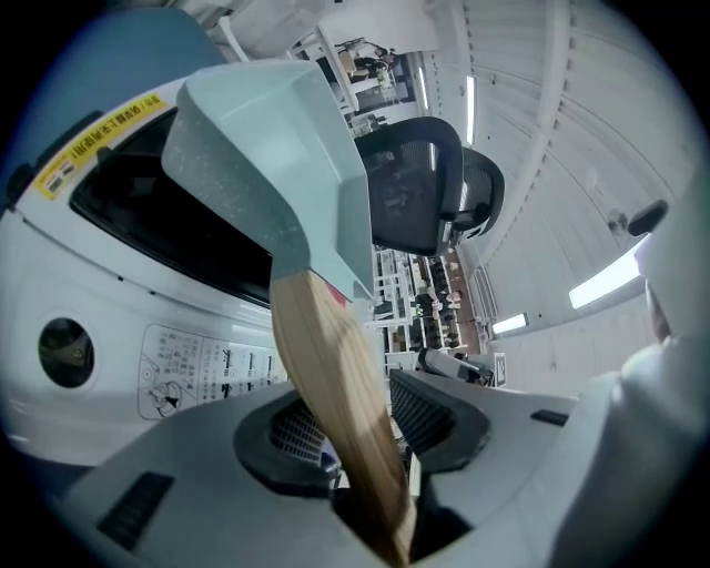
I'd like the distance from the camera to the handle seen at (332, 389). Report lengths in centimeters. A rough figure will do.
roughly 5 centimeters
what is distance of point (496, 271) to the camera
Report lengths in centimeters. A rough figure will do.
roughly 305 centimeters
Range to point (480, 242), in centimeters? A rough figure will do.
roughly 332 centimeters
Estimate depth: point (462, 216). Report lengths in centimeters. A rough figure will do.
roughly 38 centimeters
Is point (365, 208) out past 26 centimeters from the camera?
nope
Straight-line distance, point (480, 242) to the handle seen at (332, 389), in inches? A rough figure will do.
roughly 177 inches
